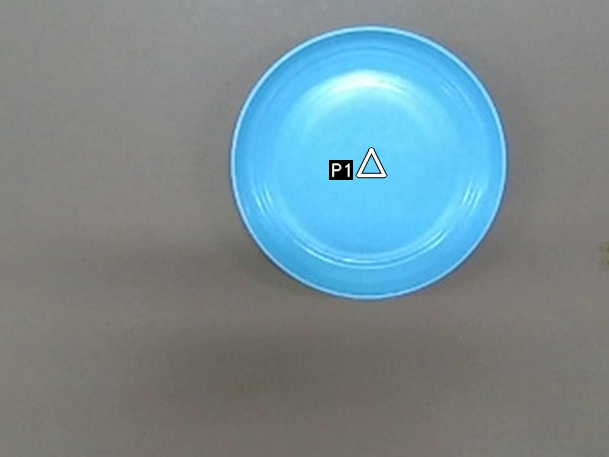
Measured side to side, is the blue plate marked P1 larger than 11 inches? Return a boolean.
false

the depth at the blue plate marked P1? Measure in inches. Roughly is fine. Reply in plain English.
About 23 inches from the camera.

